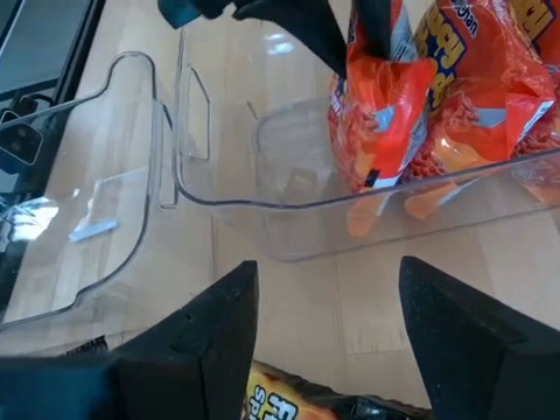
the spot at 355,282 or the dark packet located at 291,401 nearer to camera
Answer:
dark packet located at 291,401
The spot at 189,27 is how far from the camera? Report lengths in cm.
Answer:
43.5
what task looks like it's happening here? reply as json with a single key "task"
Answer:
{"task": "sorting noodle packets into clear plastic bins"}
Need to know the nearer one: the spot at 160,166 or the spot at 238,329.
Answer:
spot at 238,329
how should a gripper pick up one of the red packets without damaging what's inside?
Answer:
pinch it gently near the top edge of the wrapper so the contents don't get crushed.
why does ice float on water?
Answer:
water expands as it freezes, so ice is less dense than the liquid.
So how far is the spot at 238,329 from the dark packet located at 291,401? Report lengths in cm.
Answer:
12.3
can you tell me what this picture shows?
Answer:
a gripper's view of a light wooden surface with clear plastic bins, one holding shiny red-orange packets being reached by another black gripper, and a darker packet lying near the bottom.
